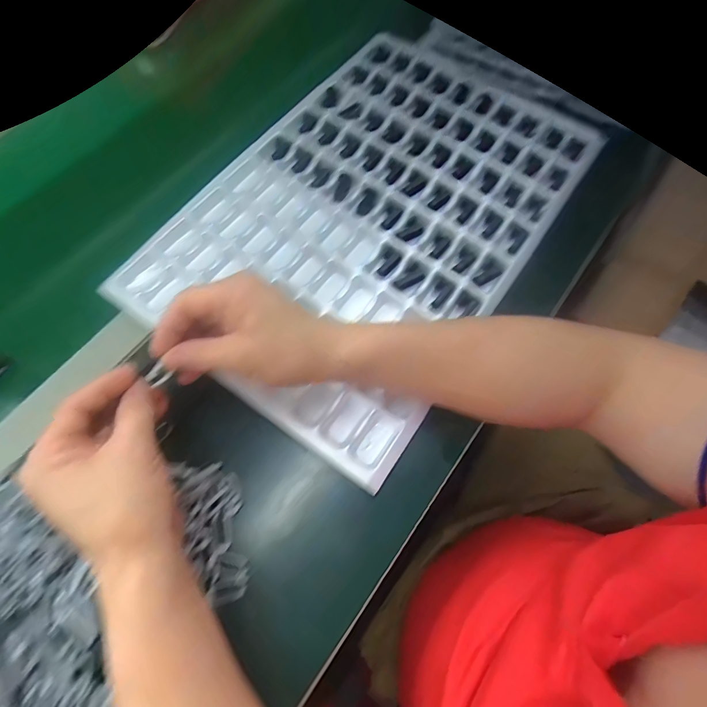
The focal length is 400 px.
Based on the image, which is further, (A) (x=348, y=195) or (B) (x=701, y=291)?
(B) (x=701, y=291)

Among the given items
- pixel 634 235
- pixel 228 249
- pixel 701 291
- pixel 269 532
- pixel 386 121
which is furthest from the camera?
pixel 701 291

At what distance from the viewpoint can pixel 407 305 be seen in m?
0.387

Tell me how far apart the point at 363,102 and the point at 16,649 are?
59.8 centimetres

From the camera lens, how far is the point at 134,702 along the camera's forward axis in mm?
227

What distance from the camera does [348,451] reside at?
34.1 cm

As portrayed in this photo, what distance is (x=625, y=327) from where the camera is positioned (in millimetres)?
1145

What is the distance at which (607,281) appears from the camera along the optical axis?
885 mm

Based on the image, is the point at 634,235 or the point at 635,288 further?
the point at 635,288

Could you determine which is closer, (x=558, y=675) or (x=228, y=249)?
(x=558, y=675)

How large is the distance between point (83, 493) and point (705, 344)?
1301 millimetres

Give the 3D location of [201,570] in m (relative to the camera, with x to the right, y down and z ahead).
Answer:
(-0.118, 0.168, 0.314)

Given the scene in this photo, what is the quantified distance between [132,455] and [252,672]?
180 mm

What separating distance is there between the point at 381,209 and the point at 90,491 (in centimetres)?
35.2

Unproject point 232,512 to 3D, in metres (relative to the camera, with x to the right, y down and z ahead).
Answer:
(-0.099, 0.130, 0.329)

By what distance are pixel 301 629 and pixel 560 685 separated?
17.7cm

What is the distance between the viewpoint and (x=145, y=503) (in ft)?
0.817

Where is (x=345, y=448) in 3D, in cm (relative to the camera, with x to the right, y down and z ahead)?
(-0.7, 8.0, 34.2)

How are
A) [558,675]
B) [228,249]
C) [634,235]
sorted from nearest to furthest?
[558,675]
[228,249]
[634,235]

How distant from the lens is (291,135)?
460 mm

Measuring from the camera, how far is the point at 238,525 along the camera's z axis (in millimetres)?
330

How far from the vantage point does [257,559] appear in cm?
32.4

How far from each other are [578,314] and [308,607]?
1.028 meters
